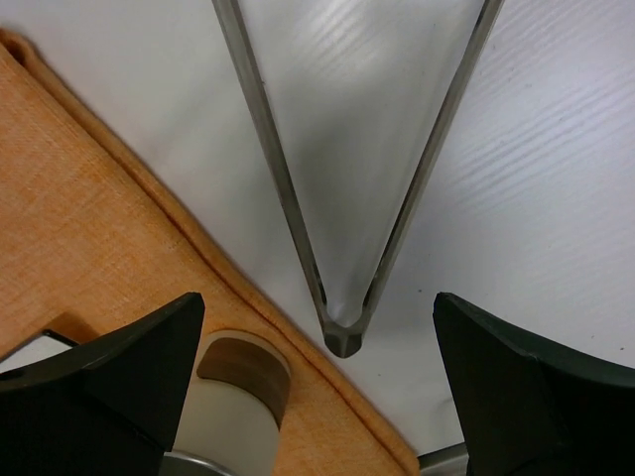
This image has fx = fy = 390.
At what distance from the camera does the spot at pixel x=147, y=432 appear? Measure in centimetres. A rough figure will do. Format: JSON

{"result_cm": 10}

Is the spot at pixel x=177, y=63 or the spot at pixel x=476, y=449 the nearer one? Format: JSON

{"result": "spot at pixel x=476, y=449"}

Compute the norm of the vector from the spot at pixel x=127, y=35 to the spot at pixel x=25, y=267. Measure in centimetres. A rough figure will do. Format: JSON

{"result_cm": 15}

